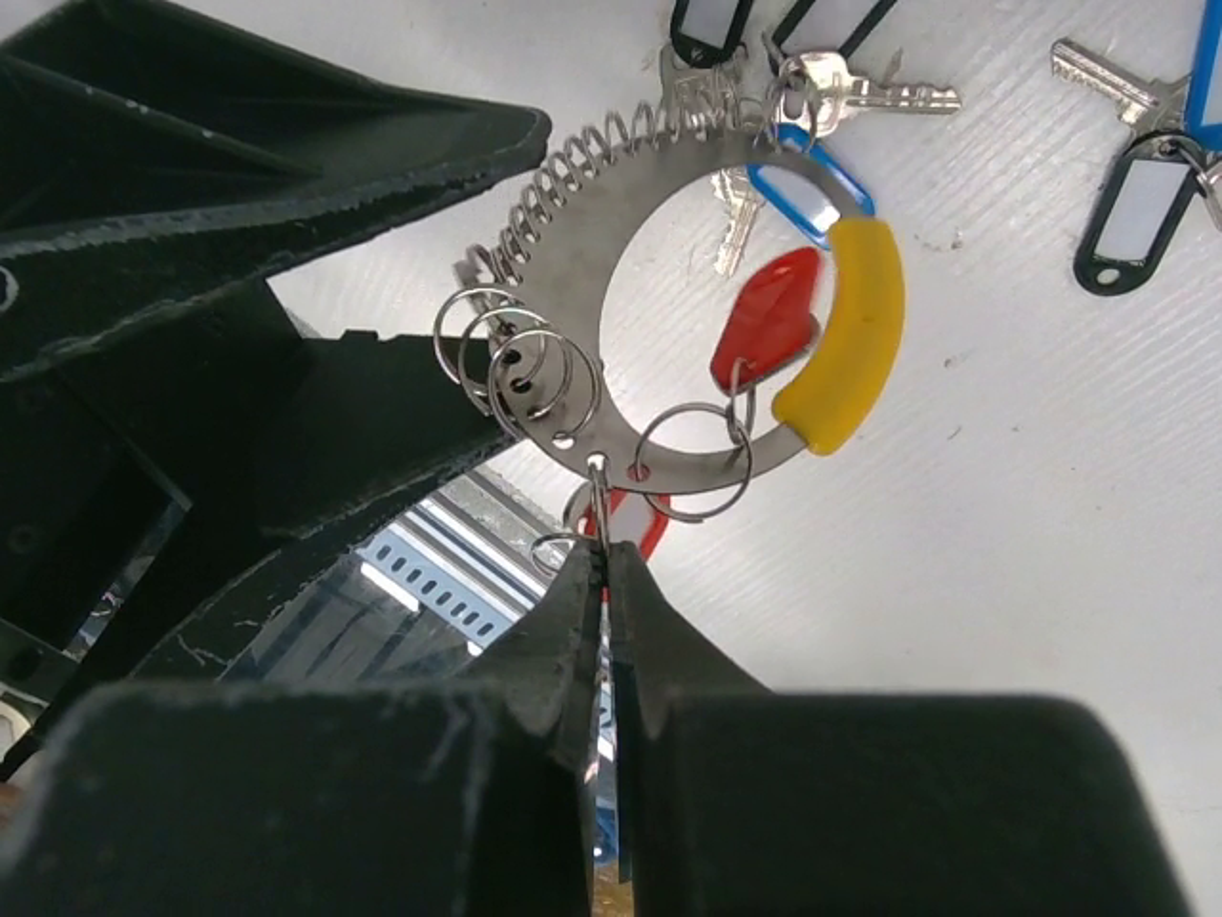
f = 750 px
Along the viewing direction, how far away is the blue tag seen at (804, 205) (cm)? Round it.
24 cm
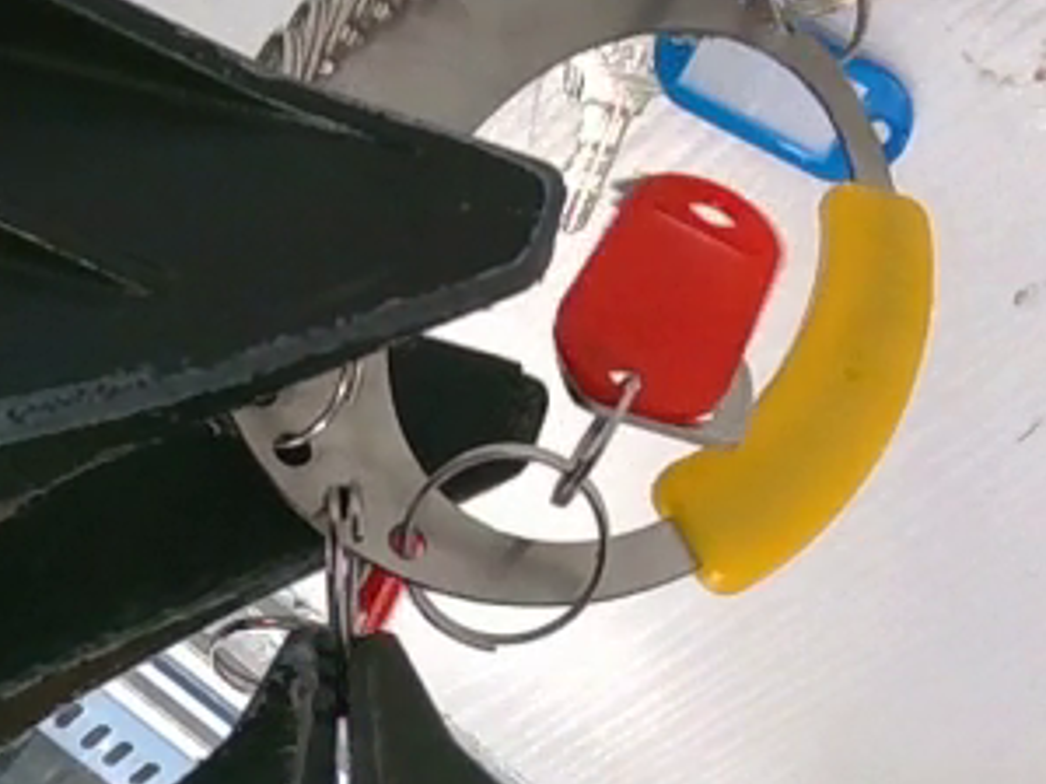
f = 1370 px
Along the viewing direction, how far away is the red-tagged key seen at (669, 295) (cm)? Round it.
16 cm
